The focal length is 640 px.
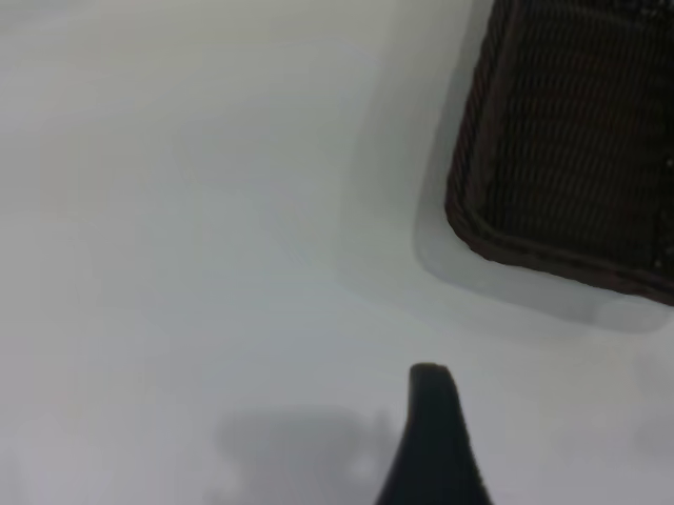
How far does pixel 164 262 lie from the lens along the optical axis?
0.500m

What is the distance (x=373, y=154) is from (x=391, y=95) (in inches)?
2.14

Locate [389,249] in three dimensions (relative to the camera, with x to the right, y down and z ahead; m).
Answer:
(0.035, -0.008, 0.504)

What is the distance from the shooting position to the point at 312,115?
531 millimetres

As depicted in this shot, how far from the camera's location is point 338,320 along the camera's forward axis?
49.0 cm

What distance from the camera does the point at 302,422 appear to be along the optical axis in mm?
472

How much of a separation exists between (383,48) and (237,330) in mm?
265

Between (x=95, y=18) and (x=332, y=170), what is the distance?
0.243 m

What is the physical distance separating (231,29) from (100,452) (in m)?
0.353

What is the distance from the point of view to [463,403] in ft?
1.564

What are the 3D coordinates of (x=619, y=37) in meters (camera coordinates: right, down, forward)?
(0.226, -0.183, 0.534)

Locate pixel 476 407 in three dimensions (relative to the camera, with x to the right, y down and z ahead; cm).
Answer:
(9.7, 10.9, 47.6)

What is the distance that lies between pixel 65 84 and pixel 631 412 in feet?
1.679

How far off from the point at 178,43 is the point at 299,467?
0.358 meters

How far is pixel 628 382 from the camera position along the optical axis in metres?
0.481

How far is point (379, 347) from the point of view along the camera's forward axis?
486 mm

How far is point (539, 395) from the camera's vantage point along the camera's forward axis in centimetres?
47.9

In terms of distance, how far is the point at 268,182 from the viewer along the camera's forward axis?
20.33 inches
